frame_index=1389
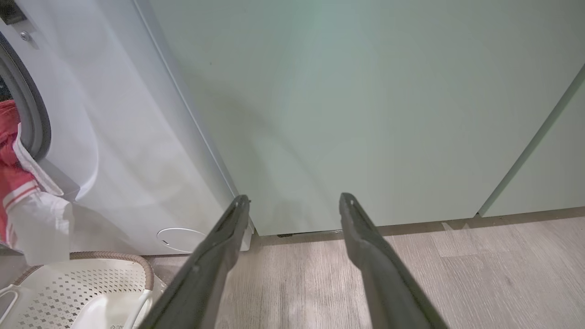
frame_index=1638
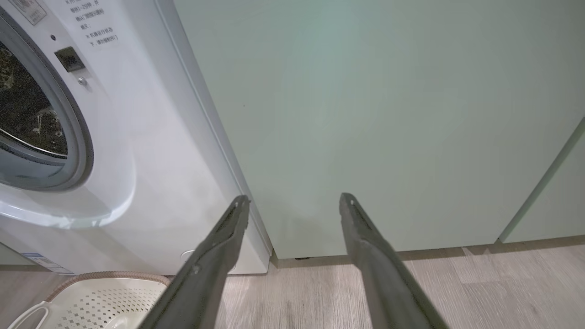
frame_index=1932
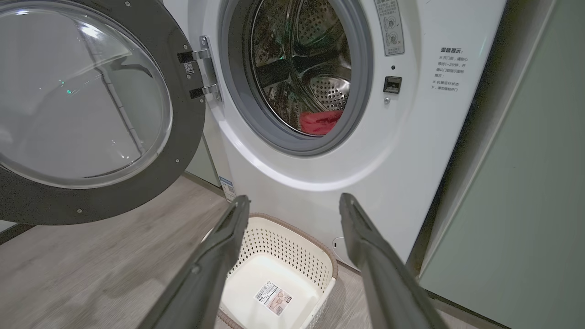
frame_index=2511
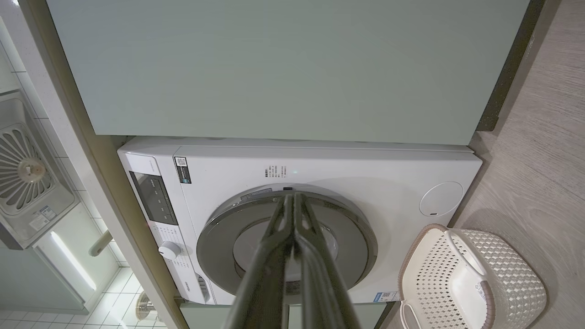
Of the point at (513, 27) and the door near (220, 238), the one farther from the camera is the door near (220, 238).
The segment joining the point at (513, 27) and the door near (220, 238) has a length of 74cm.
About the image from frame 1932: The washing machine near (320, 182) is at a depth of 50cm.
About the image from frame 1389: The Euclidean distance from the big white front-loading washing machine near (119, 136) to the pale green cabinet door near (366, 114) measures 29cm.
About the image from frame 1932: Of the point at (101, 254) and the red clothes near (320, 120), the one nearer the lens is the red clothes near (320, 120).
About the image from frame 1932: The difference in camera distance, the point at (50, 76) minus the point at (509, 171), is 5cm.
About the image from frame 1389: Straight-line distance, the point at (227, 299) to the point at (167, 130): 36cm.
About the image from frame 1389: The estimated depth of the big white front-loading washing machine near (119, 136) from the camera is 25cm.
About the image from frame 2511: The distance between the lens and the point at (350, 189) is 52cm.
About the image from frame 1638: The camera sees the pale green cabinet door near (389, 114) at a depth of 24cm.
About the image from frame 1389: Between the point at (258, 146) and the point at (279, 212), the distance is 15cm.
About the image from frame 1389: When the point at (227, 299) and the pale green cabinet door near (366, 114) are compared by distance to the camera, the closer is the pale green cabinet door near (366, 114).
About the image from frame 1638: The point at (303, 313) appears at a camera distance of 44cm.
